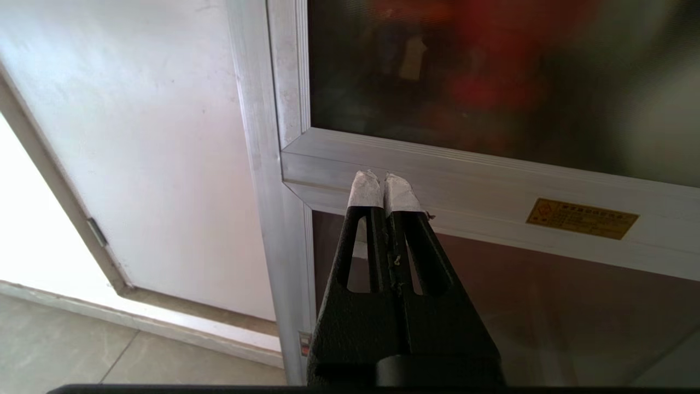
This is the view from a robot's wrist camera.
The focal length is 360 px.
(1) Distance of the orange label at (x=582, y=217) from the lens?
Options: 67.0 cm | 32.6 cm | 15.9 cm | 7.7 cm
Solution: 32.6 cm
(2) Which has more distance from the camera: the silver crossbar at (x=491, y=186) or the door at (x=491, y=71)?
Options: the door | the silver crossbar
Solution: the silver crossbar
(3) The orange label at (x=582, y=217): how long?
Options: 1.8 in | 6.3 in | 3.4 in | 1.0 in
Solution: 3.4 in
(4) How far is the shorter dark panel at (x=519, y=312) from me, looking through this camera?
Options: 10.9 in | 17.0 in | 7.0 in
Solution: 17.0 in
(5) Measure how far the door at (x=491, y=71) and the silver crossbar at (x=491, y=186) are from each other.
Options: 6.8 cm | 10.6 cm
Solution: 10.6 cm
